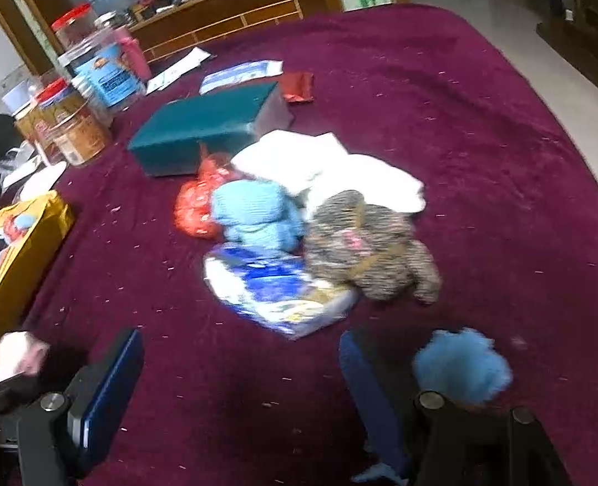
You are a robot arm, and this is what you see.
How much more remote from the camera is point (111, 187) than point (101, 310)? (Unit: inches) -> 4.8
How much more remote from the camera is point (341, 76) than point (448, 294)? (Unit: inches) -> 8.2
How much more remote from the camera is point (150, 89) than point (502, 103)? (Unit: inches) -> 11.4
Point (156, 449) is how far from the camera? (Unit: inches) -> 6.3
